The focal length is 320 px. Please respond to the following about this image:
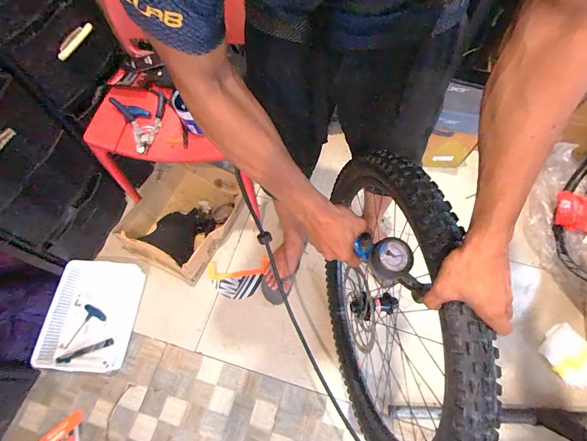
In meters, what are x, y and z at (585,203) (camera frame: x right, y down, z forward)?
(1.090, -0.064, 1.189)

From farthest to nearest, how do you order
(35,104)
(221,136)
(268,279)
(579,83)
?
(268,279) > (35,104) > (221,136) > (579,83)

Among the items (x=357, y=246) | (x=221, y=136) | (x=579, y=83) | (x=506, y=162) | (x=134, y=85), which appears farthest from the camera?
(x=134, y=85)

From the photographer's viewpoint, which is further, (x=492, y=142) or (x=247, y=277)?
(x=247, y=277)

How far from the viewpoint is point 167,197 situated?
123.7cm

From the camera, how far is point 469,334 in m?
0.400

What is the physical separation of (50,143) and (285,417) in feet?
3.334

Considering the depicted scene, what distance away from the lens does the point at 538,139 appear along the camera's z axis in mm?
315

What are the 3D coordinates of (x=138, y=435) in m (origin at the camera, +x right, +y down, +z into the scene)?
(-0.444, 0.616, 0.913)

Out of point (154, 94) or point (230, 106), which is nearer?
point (230, 106)

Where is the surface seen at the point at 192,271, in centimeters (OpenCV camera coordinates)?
(-32.9, 16.6, 104.0)

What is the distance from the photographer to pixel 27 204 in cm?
85.6

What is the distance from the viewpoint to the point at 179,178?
1.273m

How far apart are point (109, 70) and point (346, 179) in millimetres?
855

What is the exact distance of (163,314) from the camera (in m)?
1.083

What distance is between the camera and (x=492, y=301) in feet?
1.240

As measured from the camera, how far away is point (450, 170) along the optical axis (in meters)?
1.304

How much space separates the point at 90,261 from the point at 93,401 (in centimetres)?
43.0

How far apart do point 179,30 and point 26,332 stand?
1.083 meters

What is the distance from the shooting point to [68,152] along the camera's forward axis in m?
0.938

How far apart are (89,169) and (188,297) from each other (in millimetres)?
532

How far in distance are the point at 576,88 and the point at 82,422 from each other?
1.302m

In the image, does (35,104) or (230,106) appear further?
(35,104)
